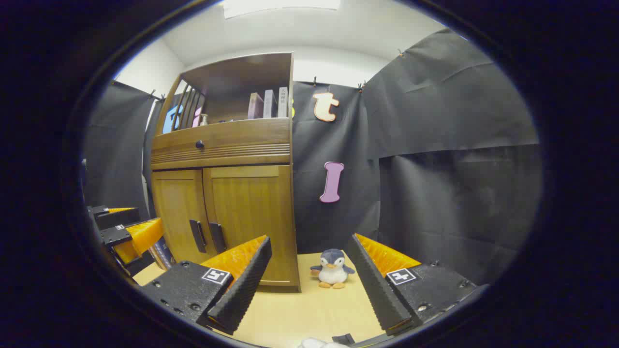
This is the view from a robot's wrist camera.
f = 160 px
- measured distance the plush penguin @ (332, 269) to the cabinet @ (227, 193): 51.5 cm
- depth at the cabinet @ (227, 193): 41.0 cm
- the plush penguin @ (332, 269) depth value: 52.3 cm
- the spot at (323, 127) depth beyond the spot at (434, 229): 54.1 cm
- the spot at (347, 182) ↔ the spot at (434, 229) distance: 65.8 cm
